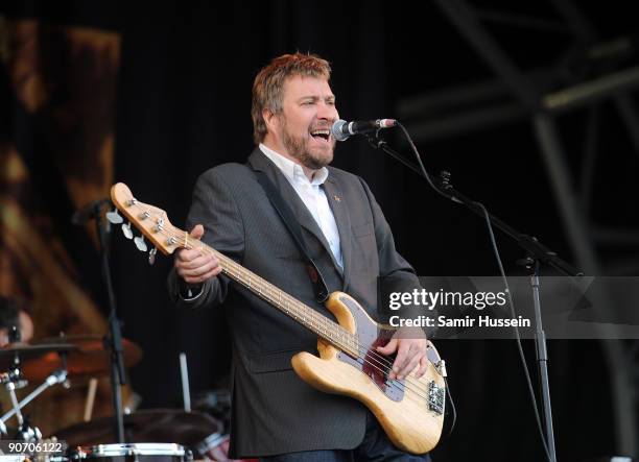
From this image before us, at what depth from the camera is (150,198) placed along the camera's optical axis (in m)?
13.0

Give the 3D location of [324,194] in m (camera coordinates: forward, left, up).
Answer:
(7.69, -0.02, 0.13)

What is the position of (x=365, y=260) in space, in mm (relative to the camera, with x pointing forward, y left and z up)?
(7437, -161, -101)

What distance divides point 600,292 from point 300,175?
804 centimetres

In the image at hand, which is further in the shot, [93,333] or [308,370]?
[93,333]

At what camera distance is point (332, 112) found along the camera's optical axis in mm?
7715

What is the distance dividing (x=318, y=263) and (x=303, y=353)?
2.14 feet

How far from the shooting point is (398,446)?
6.96 metres

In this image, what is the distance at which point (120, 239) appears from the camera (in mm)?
12812

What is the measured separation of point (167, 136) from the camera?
1330 cm

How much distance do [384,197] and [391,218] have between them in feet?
0.50

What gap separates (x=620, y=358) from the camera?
17797mm

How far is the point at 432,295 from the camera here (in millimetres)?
7883

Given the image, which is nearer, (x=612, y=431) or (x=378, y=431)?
(x=378, y=431)

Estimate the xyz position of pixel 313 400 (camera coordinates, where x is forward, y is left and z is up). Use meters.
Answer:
(6.71, 0.02, -0.53)

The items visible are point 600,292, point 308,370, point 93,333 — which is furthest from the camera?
point 600,292

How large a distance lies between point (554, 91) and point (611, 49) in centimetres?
96

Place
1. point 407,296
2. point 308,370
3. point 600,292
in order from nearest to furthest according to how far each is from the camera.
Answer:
point 308,370
point 407,296
point 600,292

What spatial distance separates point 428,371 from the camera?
7.46 metres

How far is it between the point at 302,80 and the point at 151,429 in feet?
9.77

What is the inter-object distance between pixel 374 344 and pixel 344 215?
624mm

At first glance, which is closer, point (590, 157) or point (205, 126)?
point (205, 126)

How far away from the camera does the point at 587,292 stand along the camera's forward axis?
24.6 ft
